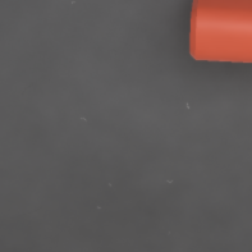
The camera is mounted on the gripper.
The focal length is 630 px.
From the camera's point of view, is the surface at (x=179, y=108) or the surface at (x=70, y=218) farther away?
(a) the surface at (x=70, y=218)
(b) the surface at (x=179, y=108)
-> a
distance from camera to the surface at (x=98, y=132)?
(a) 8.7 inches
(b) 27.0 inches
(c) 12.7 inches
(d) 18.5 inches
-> c
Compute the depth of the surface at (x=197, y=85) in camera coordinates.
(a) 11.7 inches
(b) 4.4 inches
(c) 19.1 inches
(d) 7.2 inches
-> a
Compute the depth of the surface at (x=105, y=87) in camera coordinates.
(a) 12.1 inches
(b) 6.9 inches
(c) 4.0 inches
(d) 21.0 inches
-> a
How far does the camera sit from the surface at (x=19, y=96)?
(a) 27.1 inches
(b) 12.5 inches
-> b
